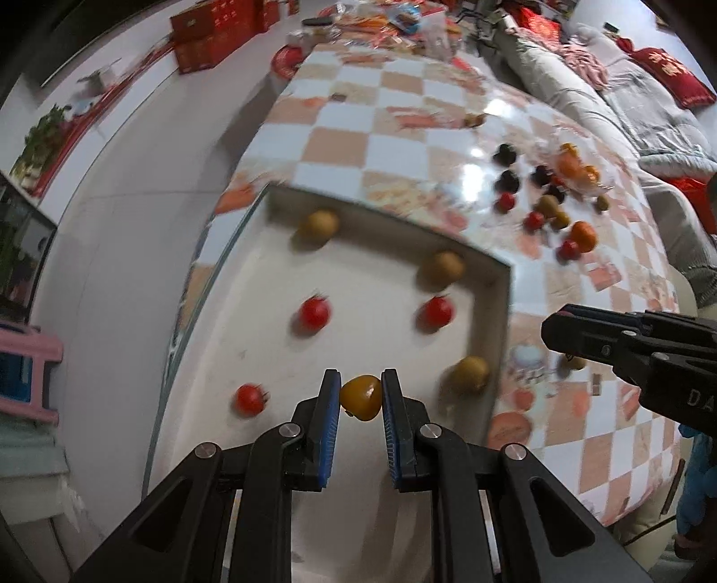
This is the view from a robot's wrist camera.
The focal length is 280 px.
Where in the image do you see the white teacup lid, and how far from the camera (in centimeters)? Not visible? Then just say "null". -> null
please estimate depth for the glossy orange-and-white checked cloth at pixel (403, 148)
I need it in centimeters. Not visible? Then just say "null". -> 27.2 centimeters
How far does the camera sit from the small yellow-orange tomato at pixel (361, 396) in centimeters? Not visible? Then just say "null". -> 11.4 centimeters
